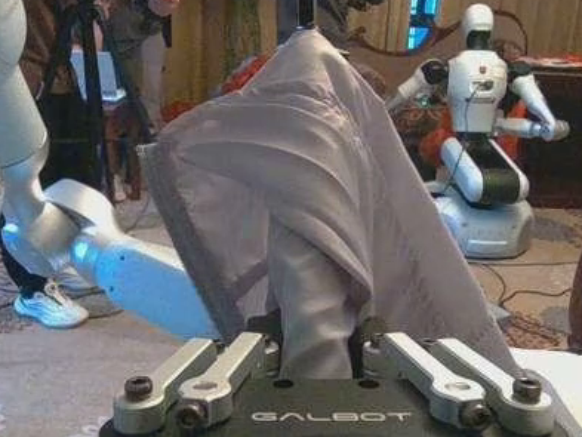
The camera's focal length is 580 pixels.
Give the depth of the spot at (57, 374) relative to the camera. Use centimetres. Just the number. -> 173.1
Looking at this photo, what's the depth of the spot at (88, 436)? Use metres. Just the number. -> 1.505
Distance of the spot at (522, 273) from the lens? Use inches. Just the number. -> 100.9
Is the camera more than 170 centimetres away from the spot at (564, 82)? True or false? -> True.
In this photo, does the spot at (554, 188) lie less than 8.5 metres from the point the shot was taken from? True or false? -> True.
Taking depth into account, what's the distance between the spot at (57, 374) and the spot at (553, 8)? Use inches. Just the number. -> 191.2
